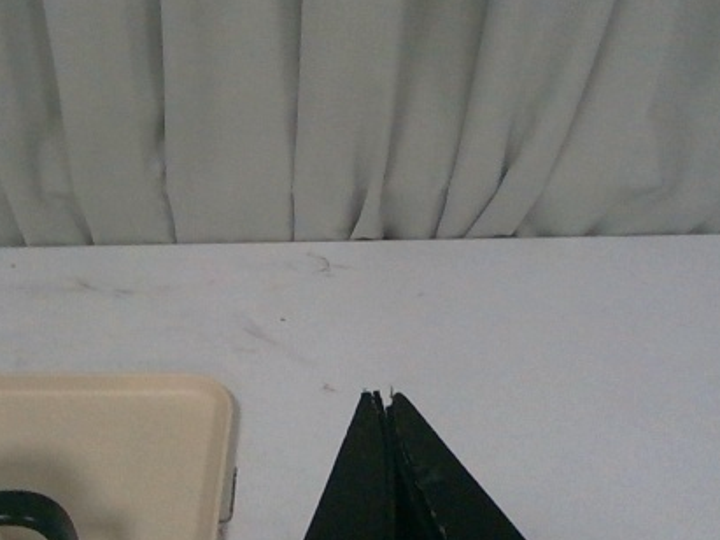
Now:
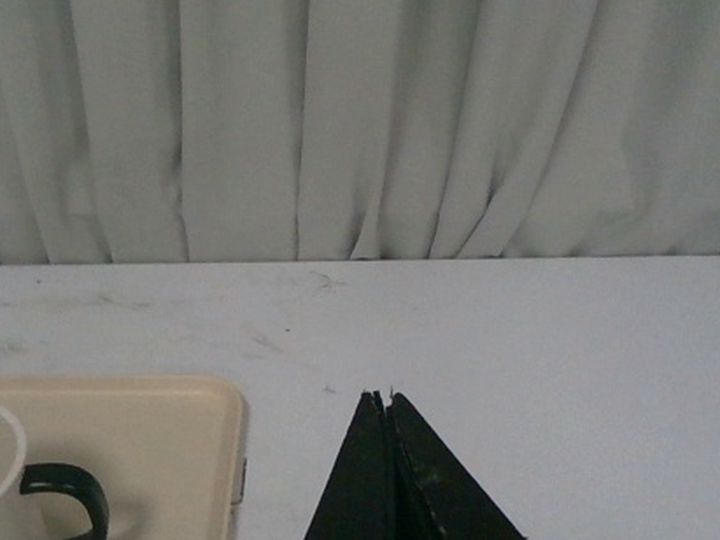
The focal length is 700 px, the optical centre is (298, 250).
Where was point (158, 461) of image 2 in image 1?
[139, 471]
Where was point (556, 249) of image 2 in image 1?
[574, 228]
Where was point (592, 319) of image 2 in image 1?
[614, 306]
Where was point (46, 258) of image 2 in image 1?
[21, 239]
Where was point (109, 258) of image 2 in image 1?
[89, 239]
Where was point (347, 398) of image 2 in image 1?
[346, 396]
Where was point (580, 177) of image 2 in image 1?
[602, 151]
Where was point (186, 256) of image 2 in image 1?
[173, 237]
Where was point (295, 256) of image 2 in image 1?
[291, 236]
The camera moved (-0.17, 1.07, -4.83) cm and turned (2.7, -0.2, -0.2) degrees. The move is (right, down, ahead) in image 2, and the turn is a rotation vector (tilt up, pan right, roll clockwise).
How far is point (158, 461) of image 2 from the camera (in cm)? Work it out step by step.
In image 1: (139, 471)
Lens distortion: small
Corrected for the turn = (139, 471) rotated by (-2.7, 0.2, 0.2) degrees = (138, 507)
Parallax in y = 507 - 461 = 46 px
Pixels from centre = 507 - 250 = 257 px
Depth = (focal length · move down - pixels from centre · move ahead) / parallax = (700 · 1.07 - 257 · (-4.83)) / 46 = (749 - (-1241.31)) / 46 = 1990.31 / 46 = 43.3 cm
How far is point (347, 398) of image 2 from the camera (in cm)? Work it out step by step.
In image 1: (346, 396)
Lens distortion: small
Corrected for the turn = (346, 396) rotated by (-2.7, 0.2, 0.2) degrees = (348, 431)
Parallax in y = 431 - 398 = 33 px
Pixels from centre = 431 - 250 = 181 px
Depth = (focal length · move down - pixels from centre · move ahead) / parallax = (700 · 1.07 - 181 · (-4.83)) / 33 = (749 - (-874.23)) / 33 = 1623.23 / 33 = 49.2 cm
